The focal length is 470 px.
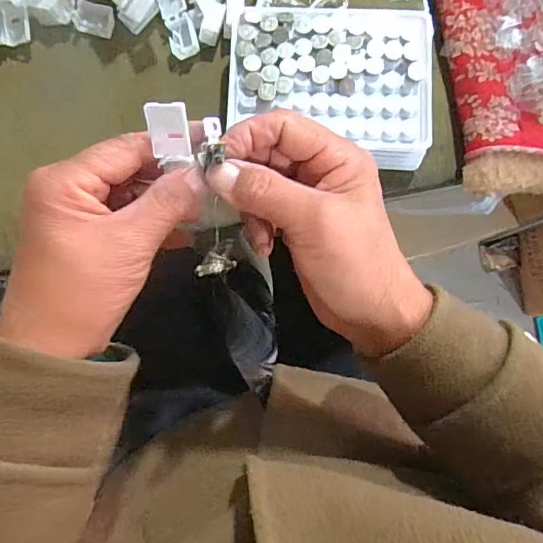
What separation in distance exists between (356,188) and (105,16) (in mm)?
237

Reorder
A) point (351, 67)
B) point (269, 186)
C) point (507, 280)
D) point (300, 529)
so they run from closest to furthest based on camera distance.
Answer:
1. point (300, 529)
2. point (269, 186)
3. point (351, 67)
4. point (507, 280)

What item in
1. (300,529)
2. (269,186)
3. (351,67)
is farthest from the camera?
(351,67)

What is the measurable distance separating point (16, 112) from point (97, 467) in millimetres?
252

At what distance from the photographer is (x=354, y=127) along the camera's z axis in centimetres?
30.5

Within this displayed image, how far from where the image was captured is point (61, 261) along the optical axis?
205 mm

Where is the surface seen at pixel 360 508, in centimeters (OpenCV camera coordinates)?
(3.6, 9.7, 19.5)

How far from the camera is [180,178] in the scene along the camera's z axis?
0.767ft

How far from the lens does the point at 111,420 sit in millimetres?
237

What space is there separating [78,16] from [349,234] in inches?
10.36

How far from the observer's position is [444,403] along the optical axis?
24.1 cm

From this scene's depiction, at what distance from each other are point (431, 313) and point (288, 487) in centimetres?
10.4

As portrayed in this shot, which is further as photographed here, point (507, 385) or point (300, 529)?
point (507, 385)

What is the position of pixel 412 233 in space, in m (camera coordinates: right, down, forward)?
(0.301, -0.082, 1.014)

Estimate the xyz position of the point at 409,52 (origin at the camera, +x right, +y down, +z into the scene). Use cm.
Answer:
(8.8, -14.0, 30.4)

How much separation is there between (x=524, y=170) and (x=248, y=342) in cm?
56.1

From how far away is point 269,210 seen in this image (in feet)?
0.718

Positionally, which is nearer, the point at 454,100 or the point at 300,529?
the point at 300,529

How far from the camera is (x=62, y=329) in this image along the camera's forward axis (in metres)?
0.207

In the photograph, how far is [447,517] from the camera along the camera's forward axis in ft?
0.593

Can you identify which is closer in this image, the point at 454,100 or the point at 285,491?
the point at 285,491

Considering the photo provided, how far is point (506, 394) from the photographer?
0.747 feet

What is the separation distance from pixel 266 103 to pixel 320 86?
0.036 metres
